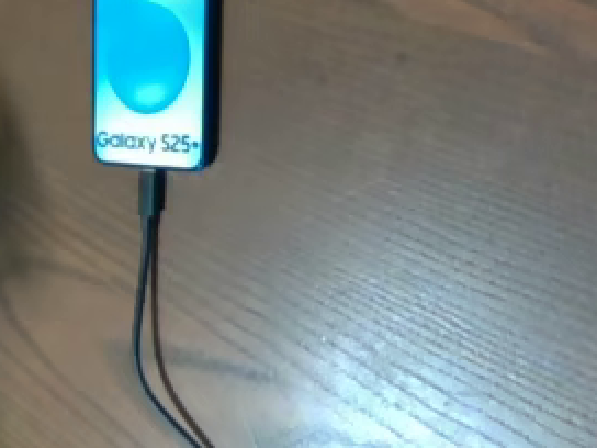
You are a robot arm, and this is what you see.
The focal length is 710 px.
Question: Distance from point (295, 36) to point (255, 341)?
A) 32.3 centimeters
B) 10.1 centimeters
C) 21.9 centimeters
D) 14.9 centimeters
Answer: D

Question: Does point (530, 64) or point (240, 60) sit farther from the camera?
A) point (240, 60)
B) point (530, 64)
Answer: A

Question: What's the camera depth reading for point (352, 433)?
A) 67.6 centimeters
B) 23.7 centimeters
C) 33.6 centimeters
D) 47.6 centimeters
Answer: C

